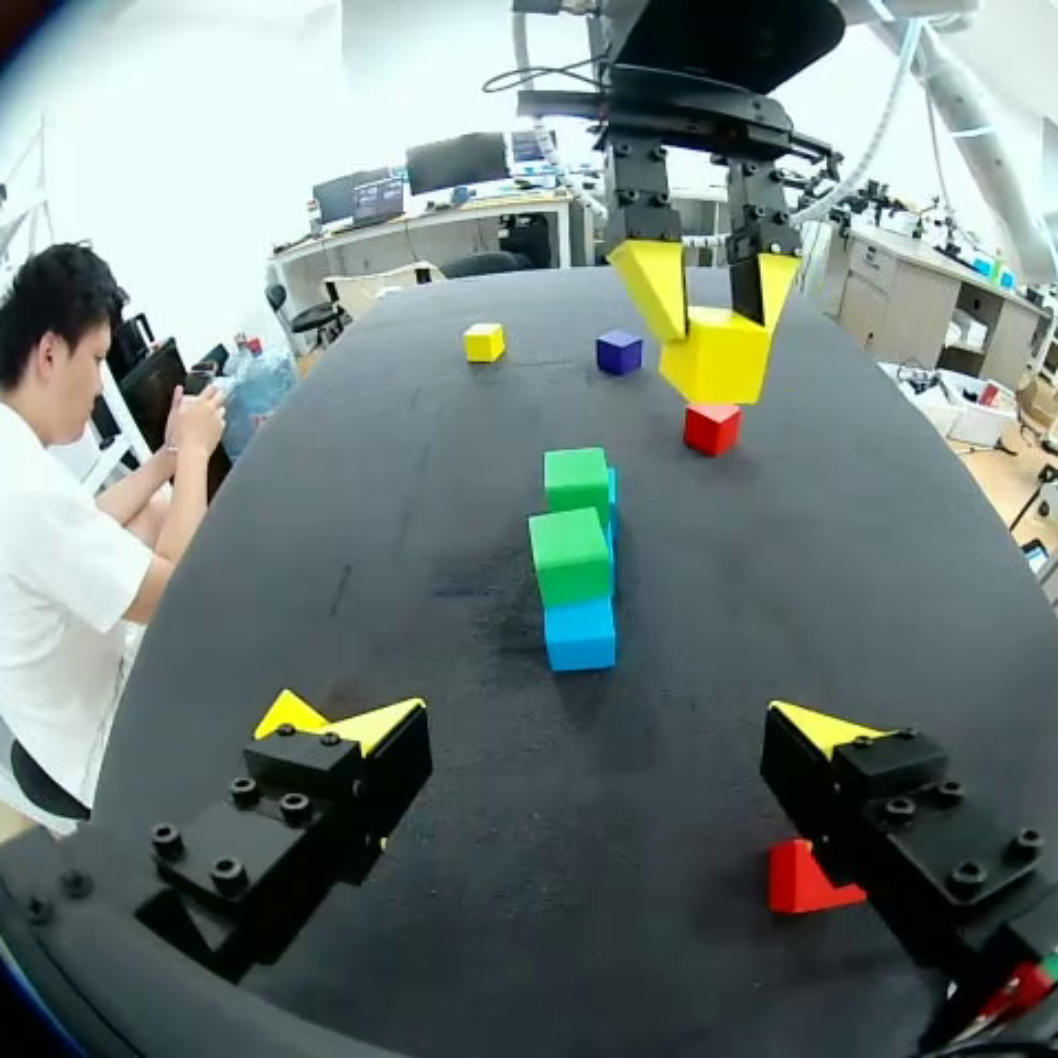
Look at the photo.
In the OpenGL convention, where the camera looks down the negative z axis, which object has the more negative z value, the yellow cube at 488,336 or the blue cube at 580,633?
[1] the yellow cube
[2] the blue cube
[1] the yellow cube
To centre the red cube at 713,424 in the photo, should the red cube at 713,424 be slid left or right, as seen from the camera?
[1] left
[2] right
[1] left
